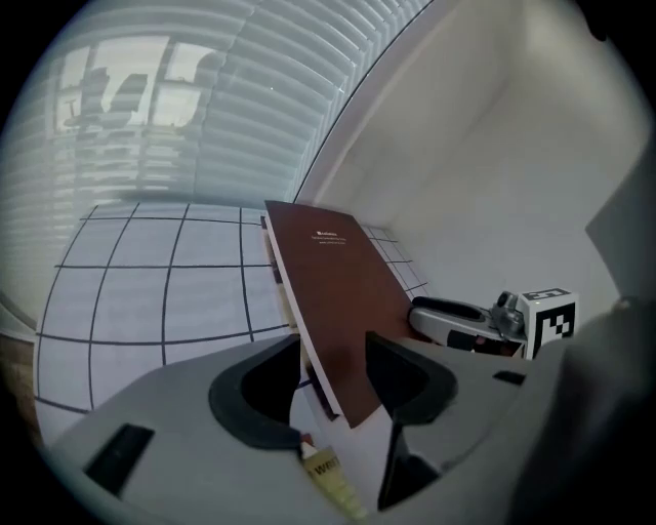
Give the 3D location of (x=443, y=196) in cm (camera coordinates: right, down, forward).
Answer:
(27.3, -15.7, 30.9)

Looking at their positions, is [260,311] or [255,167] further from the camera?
[255,167]

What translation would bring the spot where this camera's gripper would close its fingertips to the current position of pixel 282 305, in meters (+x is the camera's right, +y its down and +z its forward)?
(-0.053, -0.012, 0.030)

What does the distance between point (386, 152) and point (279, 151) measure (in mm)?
170

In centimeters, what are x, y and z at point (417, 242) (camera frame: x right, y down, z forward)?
(22.7, -4.9, 36.9)

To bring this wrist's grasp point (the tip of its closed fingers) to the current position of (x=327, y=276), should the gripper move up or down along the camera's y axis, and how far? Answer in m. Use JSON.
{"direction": "up", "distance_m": 0.041}

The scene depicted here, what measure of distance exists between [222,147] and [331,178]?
0.521 ft

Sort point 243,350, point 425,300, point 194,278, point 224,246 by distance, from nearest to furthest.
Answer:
point 243,350 → point 194,278 → point 224,246 → point 425,300

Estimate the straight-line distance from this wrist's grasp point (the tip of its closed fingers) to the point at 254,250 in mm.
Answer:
123

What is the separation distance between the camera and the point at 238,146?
0.506 feet

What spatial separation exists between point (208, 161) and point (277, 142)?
0.095 metres

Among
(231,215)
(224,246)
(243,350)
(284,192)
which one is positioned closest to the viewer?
(243,350)

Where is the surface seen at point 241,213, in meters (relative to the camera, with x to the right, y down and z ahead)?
(-0.117, -0.063, 0.183)

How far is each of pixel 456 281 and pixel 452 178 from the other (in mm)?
244

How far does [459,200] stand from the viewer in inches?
11.08

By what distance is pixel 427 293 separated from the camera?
0.310 m

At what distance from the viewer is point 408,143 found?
0.698 feet

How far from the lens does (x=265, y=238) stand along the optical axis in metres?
0.180

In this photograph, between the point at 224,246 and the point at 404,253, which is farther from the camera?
the point at 404,253

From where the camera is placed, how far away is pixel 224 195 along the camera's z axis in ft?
0.634

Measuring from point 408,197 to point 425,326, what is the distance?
12.23 inches

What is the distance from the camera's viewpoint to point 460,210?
28.2cm

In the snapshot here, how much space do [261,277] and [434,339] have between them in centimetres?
19.0

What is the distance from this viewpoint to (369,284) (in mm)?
143

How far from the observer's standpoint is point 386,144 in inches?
8.03

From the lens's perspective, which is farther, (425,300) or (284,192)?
(284,192)

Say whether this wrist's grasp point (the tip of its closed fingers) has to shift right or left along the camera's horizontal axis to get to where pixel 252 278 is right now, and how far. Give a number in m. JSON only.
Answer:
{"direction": "left", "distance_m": 0.083}
